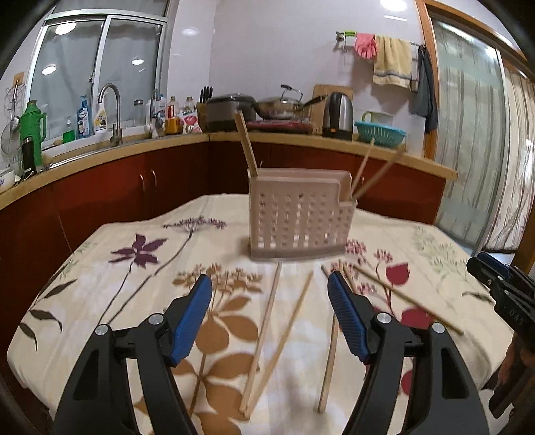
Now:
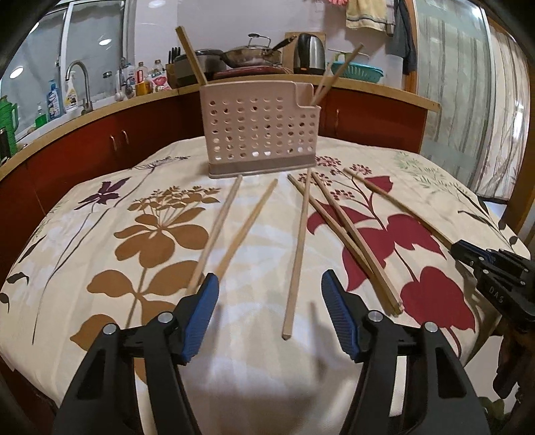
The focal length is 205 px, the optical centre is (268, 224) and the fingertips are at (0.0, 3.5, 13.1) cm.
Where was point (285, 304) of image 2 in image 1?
[321, 390]
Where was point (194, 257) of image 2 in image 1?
[248, 350]
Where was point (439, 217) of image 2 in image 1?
[445, 305]
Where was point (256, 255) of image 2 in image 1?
[298, 351]
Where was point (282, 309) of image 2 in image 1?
[318, 393]
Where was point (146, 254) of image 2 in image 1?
[202, 338]
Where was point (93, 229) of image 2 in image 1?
[136, 296]
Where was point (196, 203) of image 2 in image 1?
[242, 291]
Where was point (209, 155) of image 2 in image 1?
[252, 240]
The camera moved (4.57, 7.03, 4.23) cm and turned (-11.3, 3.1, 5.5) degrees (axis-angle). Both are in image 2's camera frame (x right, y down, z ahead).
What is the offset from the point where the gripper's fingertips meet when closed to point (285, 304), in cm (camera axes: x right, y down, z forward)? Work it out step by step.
In image 1: (321, 390)
Lens distortion: too large to triangulate
Depth ≈ 14.2 cm
Right of the camera ≈ 1.2 cm
Down from the camera ≈ 5.8 cm
Offset = (right, down, depth) - fingertips = (1.2, 5.8, 14.2) - (0.0, 3.5, 13.1) = (1.2, 2.3, 1.1) cm
Between the fingers? no
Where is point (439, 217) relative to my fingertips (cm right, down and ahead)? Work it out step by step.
In image 1: (445, 305)
Lens distortion: too large to triangulate
Depth ≈ 22.2 cm
Right of the camera ≈ 24.9 cm
Down from the camera ≈ -1.0 cm
Offset = (right, down, depth) - fingertips = (24.9, -1.0, 22.2) - (0.0, 3.5, 13.1) = (24.9, -4.5, 9.1) cm
Between the fingers? no
